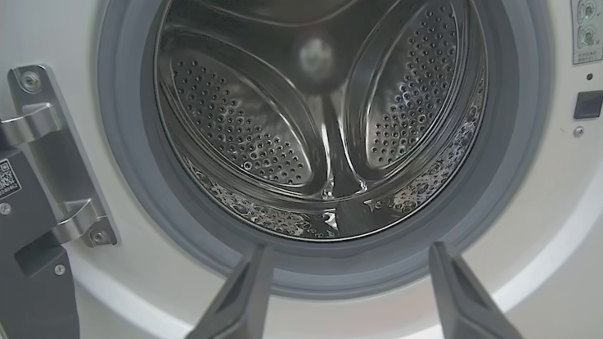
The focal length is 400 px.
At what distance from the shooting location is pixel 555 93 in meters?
0.270

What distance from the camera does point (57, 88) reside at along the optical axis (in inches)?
10.50

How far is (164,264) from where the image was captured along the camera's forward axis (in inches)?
12.99

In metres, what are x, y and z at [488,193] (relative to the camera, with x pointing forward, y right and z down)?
(0.301, 0.146, 0.019)

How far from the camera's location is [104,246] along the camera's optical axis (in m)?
0.318

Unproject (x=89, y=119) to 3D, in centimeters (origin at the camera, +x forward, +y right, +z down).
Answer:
(27.7, -13.7, -3.2)

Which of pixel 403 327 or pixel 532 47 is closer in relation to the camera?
pixel 532 47

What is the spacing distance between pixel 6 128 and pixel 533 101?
330mm

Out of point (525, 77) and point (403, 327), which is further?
point (403, 327)

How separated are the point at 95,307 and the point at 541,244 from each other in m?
0.366

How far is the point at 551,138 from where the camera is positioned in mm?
285

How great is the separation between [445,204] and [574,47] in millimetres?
147

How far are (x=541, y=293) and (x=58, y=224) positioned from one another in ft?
1.223

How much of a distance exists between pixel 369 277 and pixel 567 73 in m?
0.216

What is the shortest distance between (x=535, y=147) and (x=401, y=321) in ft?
0.626

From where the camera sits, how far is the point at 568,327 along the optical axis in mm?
346

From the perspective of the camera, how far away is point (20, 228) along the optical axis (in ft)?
0.792

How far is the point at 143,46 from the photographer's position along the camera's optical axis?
257mm

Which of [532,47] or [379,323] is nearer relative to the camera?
[532,47]

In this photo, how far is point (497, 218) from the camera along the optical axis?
1.031 ft

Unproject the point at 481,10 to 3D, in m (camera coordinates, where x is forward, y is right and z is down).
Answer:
(0.263, 0.121, -0.107)
